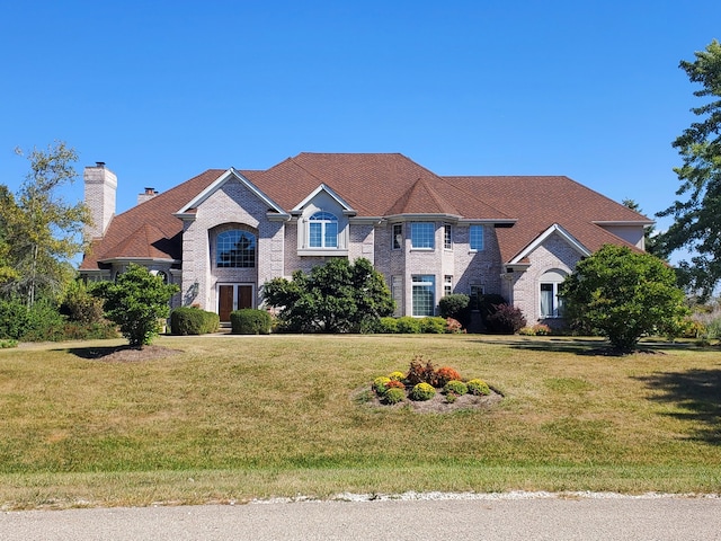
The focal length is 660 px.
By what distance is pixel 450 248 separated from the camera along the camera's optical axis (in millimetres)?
35312

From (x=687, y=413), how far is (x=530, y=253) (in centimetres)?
1838

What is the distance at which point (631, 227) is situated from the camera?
123 feet

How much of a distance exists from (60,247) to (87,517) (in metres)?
25.3

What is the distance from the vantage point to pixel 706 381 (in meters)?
17.6

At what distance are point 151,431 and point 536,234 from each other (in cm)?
2572

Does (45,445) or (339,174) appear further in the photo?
(339,174)

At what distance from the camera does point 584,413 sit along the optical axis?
14.9m

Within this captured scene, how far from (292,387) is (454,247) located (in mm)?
20407

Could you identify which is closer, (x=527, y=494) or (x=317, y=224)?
(x=527, y=494)

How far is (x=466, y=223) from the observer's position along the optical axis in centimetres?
3572

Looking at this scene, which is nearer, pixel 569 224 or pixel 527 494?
pixel 527 494

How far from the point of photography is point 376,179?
125 ft

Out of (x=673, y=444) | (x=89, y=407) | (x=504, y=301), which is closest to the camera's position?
(x=673, y=444)

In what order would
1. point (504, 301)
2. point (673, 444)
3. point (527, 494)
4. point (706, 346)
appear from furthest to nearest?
point (504, 301), point (706, 346), point (673, 444), point (527, 494)

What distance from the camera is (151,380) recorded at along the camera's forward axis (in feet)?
56.9

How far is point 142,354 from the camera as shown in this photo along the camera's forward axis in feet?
64.0

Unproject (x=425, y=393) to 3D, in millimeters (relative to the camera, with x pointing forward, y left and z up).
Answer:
(15328, -1506, -2867)

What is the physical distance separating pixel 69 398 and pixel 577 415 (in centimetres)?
1198

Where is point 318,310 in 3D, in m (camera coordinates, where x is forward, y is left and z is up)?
(29.69, 1.90, -1.80)

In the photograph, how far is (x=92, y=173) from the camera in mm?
37188

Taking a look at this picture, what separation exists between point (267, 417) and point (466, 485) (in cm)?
671

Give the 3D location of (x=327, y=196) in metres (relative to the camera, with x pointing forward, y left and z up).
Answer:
(34.41, 1.73, 3.85)
